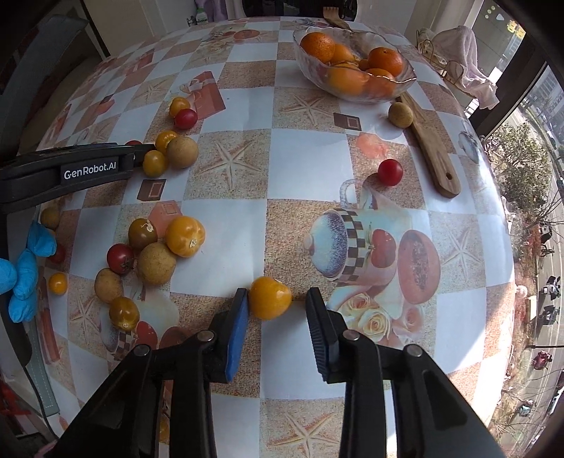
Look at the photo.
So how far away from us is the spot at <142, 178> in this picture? Around 15.4 cm
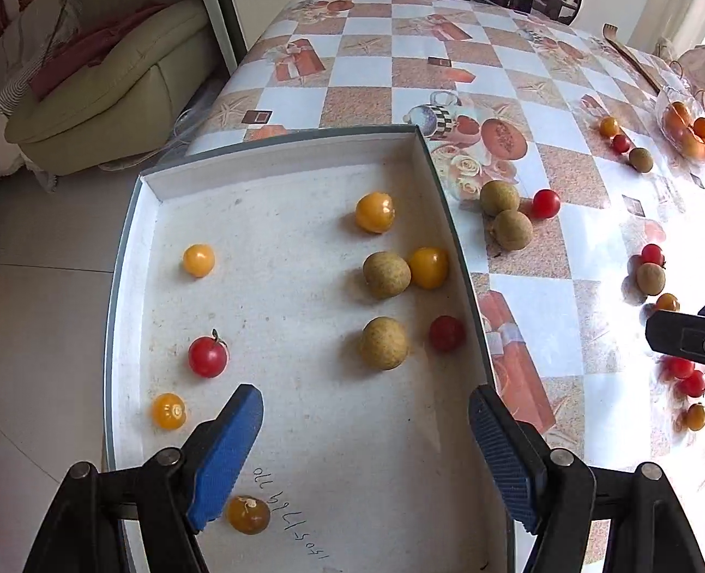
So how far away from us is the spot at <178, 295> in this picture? Around 20.3 cm
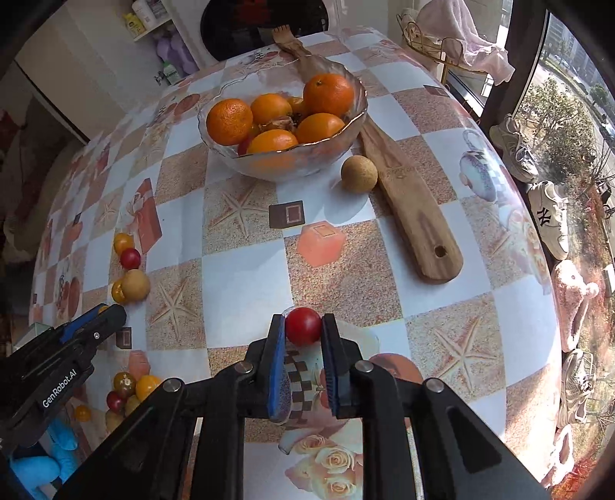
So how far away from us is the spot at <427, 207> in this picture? Around 13.4 cm
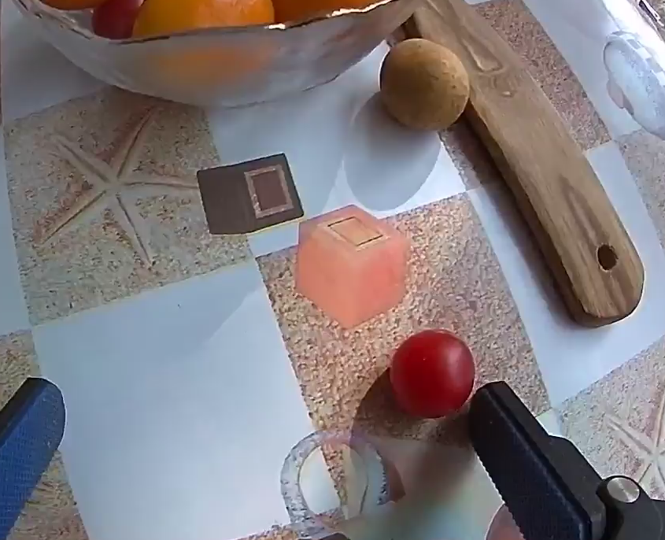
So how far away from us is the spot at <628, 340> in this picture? Around 12.8 cm
